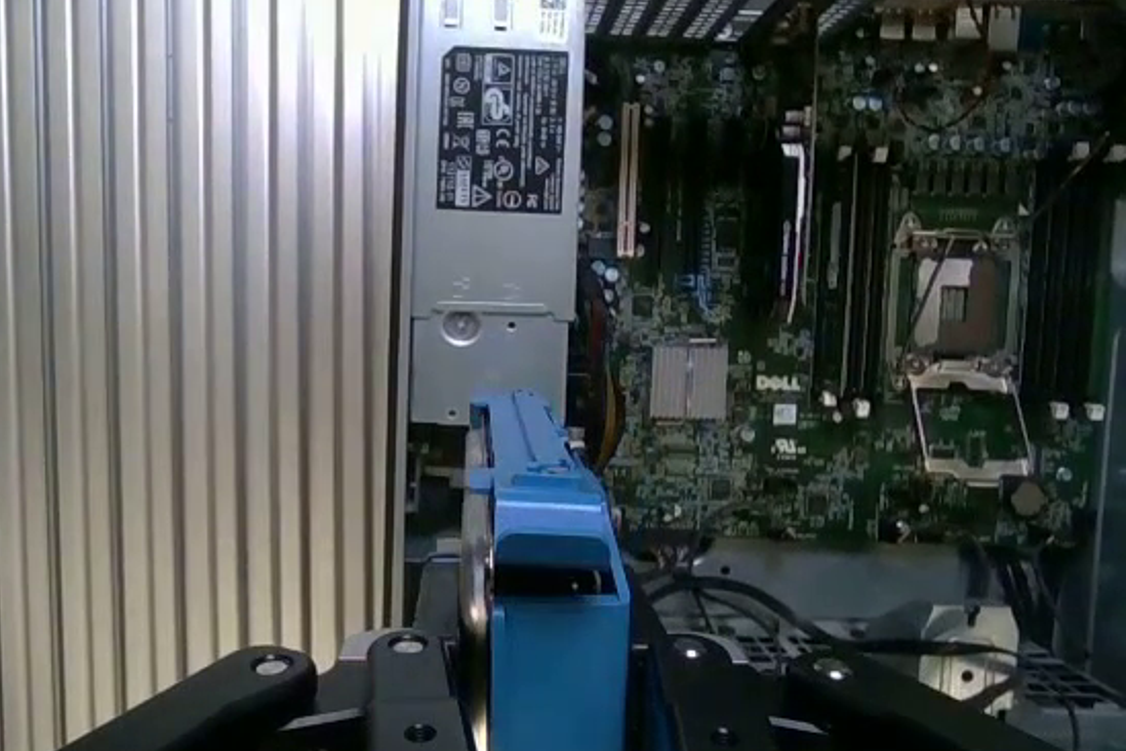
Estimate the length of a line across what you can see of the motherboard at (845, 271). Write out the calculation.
Physical size ≈ 29.7 cm
Opposite edges: (832, 539), (858, 29)
Size in pixels = √((858 − 832)² + (539 − 29)²) = 511 px
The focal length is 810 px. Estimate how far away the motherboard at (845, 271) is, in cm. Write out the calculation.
Distance = focal length × physical size ÷ size in pixels = 810 × 29.7 ÷ 511 = 47.1 cm
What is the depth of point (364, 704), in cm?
11.0
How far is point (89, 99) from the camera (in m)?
0.482
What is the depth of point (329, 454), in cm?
50.1
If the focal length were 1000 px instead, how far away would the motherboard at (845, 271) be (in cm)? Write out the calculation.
Distance = focal length × physical size ÷ size in pixels = 1000 × 29.7 ÷ 511 = 58.1 cm
